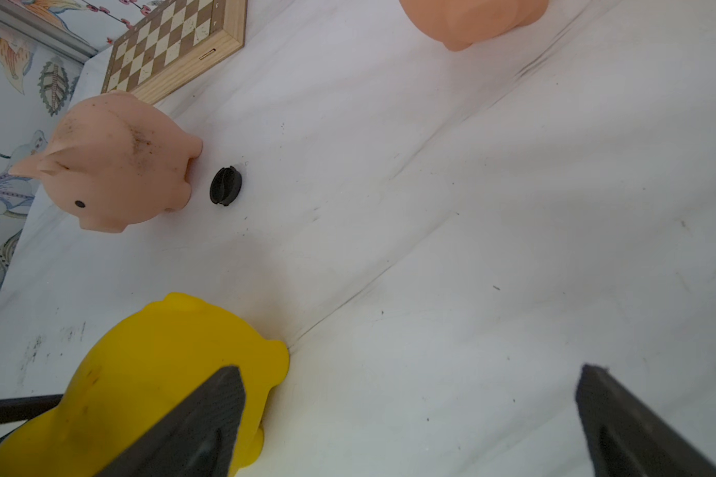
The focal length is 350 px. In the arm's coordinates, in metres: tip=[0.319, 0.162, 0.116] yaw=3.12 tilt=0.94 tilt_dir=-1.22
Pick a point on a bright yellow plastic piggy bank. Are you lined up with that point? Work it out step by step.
Bright yellow plastic piggy bank: at (168, 346)
Where the gripper would land if lowered straight down: (498, 369)
Offset right in the image ≈ -0.151 m
Offset up in the image ≈ 0.010 m
Image right, in the arm's axes = (cos(yaw), sin(yaw)) = (cos(3.12), sin(3.12)) = (-1.000, 0.022)
Image up, in the arm's axes = (-sin(yaw), cos(yaw)) = (-0.022, -1.000)
Move = offset right × image right + offset up × image up = -0.151 × (-1.000, 0.022) + 0.010 × (-0.022, -1.000) = (0.151, -0.013) m
New position = tip + move = (0.319, 0.162) + (0.151, -0.013) = (0.470, 0.149) m
Length of the move = √(0.151² + (-0.013)²) = 0.152 m
Lined up (within 0.02 m)? 0.152 ≥ 0.02, so no
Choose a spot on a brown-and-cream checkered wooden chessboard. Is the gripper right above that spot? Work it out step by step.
Brown-and-cream checkered wooden chessboard: at (189, 34)
Where the gripper would land if lowered straight down: (498, 369)
Offset right in the image ≈ -0.314 m
Offset up in the image ≈ 0.316 m
Image right, in the arm's axes = (cos(yaw), sin(yaw)) = (cos(3.12), sin(3.12)) = (-1.000, 0.022)
Image up, in the arm's axes = (-sin(yaw), cos(yaw)) = (-0.022, -1.000)
Move = offset right × image right + offset up × image up = -0.314 × (-1.000, 0.022) + 0.316 × (-0.022, -1.000) = (0.307, -0.323) m
New position = tip + move = (0.319, 0.162) + (0.307, -0.323) = (0.626, -0.161) m
Length of the move = √(0.307² + (-0.323)²) = 0.446 m
Lined up (within 0.02 m)? 0.446 ≥ 0.02, so no
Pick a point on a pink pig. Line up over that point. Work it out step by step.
Pink pig: at (110, 168)
Where the gripper would land if lowered straight down: (498, 369)
Offset right in the image ≈ -0.288 m
Offset up in the image ≈ 0.135 m
Image right, in the arm's axes = (cos(yaw), sin(yaw)) = (cos(3.12), sin(3.12)) = (-1.000, 0.022)
Image up, in the arm's axes = (-sin(yaw), cos(yaw)) = (-0.022, -1.000)
Move = offset right × image right + offset up × image up = -0.288 × (-1.000, 0.022) + 0.135 × (-0.022, -1.000) = (0.285, -0.141) m
New position = tip + move = (0.319, 0.162) + (0.285, -0.141) = (0.604, 0.021) m
Length of the move = √(0.285² + (-0.141)²) = 0.318 m
Lined up before the move (within 0.02 m)? 0.318 ≥ 0.02, so no
